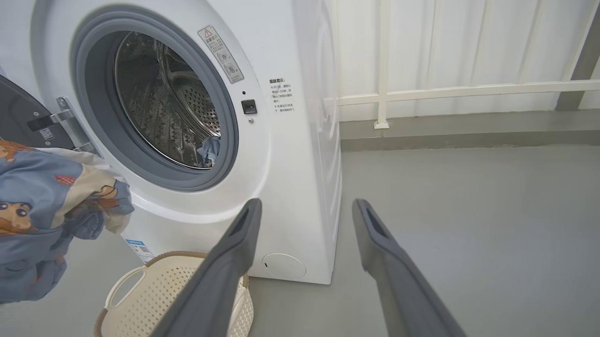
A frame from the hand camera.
Camera distance of the basket located at x=154, y=290? Use metres. Just the number.
0.534
In this image, which is closer: the point at x=213, y=39 or the white railing located at x=468, y=89?
point at x=213, y=39
Tell me which of the point at x=56, y=130 and the point at x=444, y=292 sits nearer to the lens.
point at x=56, y=130
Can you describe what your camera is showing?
An open white front-loading washing machine stands on a grey floor, with a bundle of patterned blue cloth at the left, a basket below it, and two dark gripper fingers in the foreground.
Please report the distance between the lens and the point at x=203, y=199. Use metres. Just the number.
0.486
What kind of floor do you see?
A smooth, plain grey floor.
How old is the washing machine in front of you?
I can't tell the washing machine's age from a photo.
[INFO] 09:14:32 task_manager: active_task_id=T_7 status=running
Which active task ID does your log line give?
T_7
